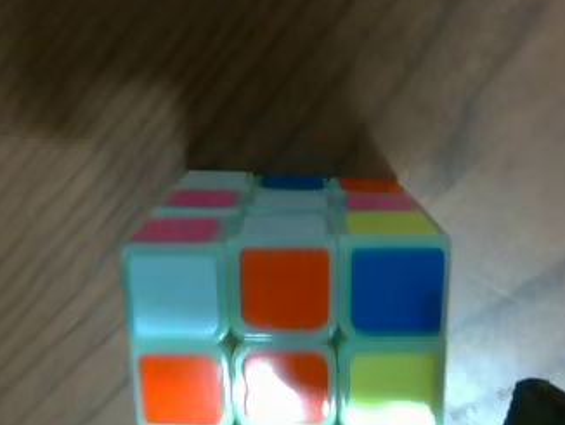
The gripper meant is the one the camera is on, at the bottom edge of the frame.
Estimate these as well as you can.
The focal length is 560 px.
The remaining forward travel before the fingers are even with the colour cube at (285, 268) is 0.009 m.
